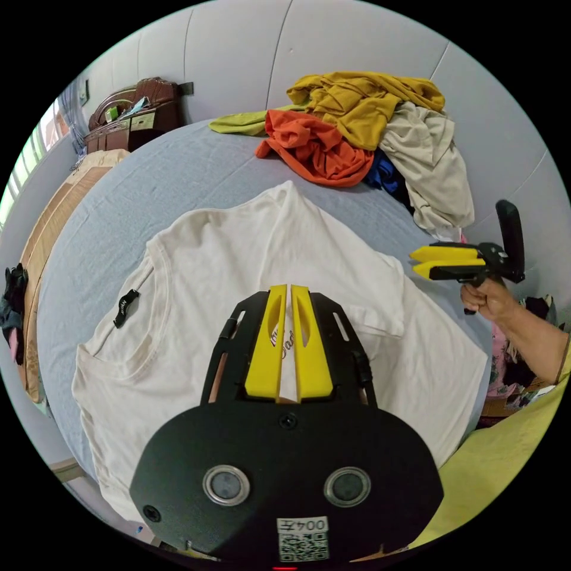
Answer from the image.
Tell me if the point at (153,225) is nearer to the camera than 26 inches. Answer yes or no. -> yes
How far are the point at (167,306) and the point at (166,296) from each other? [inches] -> I get 0.7 inches.
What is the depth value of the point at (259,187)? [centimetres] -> Its depth is about 36.5 centimetres.
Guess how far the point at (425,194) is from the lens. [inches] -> That's 13.8 inches.
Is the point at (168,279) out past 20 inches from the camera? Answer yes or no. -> no
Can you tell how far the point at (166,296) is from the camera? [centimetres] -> It's 23.9 centimetres away.
